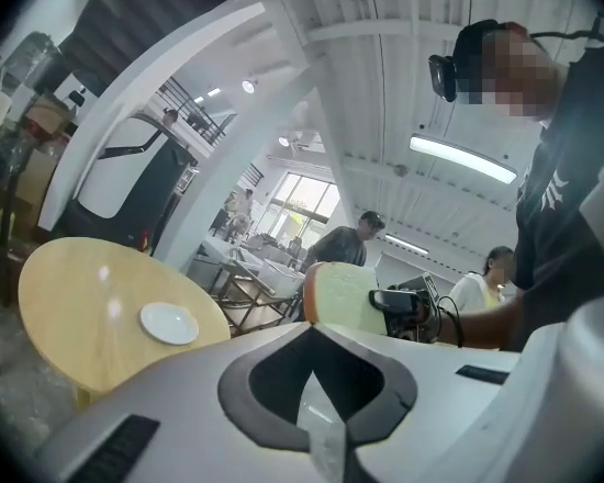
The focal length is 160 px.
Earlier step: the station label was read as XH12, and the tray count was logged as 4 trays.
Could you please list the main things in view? Table, plate, bread slice, people, vehicle, ceiling lights, gripper
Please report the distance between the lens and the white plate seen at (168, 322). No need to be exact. 0.31 m
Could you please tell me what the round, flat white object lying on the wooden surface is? It is a white plate.
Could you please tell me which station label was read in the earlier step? XH12
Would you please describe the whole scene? A wide-angle view shows a bright indoor space with a white ceiling, long lights and several people. A round wooden table with a white plate stands on the left, and a slice of bread is held up near the middle. A dark vehicle is parked behind the table, and a person in a dark cap and shirt is close by on the right.
